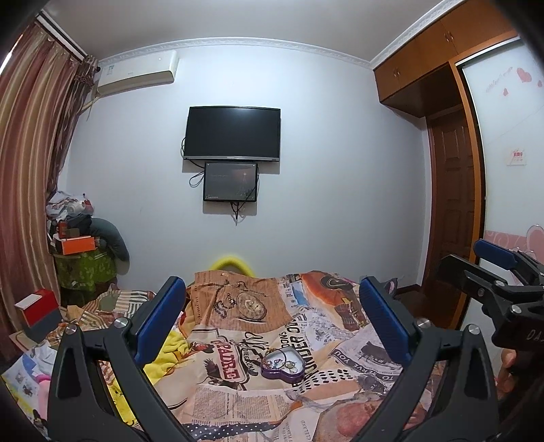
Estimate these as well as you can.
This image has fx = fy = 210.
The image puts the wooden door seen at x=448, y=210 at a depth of 5.0 feet.
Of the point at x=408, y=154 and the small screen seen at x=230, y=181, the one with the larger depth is the point at x=408, y=154.
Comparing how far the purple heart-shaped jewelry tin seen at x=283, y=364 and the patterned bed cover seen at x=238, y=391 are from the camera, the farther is the purple heart-shaped jewelry tin.
